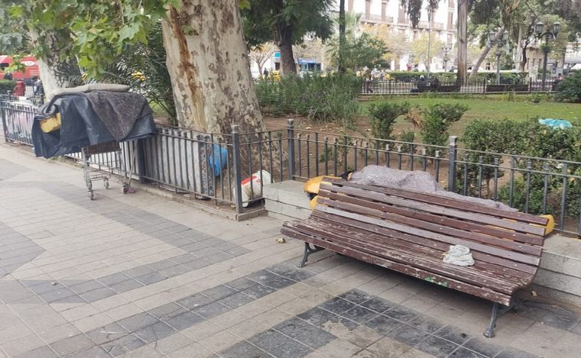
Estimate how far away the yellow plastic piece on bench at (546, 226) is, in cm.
448.6
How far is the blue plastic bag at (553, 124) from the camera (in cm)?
575.2
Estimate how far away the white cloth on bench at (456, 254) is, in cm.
404.7
